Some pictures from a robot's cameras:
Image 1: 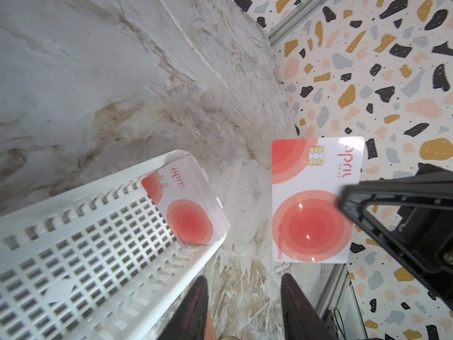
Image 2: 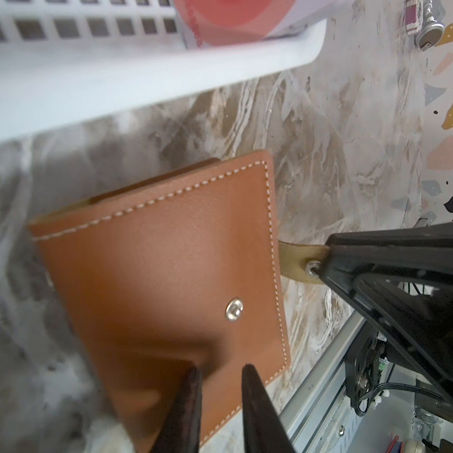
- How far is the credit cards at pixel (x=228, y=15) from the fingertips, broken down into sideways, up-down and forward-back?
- Right by 4 millimeters, up by 112 millimeters, forward by 48 millimeters.
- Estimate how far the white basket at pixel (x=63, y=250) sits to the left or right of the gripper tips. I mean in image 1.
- Left by 136 millimeters.
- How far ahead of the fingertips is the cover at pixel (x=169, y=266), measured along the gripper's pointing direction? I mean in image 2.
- About 6 millimeters.
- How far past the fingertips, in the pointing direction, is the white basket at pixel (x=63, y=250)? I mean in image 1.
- About 47 millimeters.
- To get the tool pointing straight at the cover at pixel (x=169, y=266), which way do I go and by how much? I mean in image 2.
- Left by 16 millimeters, up by 44 millimeters.
